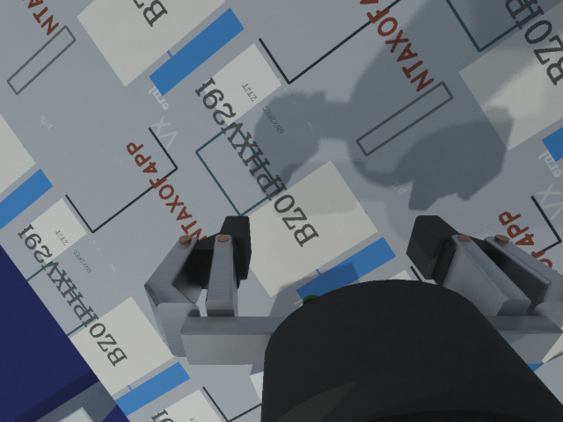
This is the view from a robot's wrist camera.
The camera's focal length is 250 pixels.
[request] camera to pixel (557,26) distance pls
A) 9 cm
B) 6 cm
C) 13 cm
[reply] C
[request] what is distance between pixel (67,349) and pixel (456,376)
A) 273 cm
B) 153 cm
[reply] B
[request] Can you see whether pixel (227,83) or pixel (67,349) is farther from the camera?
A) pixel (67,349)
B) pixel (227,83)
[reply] A
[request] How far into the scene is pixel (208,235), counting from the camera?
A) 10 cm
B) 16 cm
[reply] B
